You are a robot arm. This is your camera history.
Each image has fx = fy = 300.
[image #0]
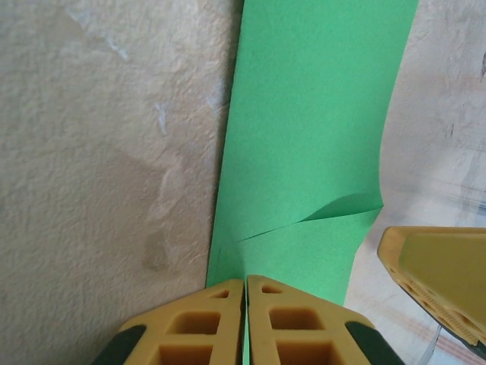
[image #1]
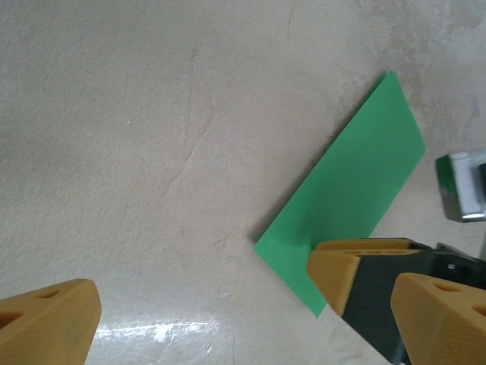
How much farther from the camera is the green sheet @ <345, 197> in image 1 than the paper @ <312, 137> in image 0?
150 millimeters
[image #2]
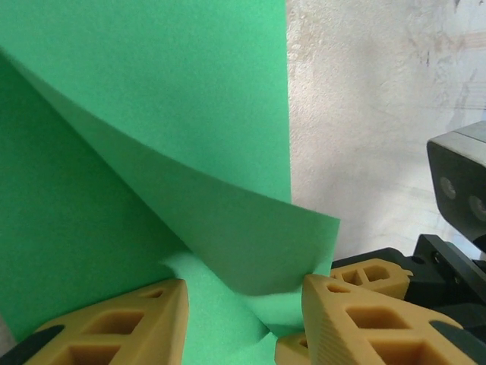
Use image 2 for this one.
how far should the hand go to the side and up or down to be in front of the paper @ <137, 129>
26 millimeters to the left, then 51 millimeters up
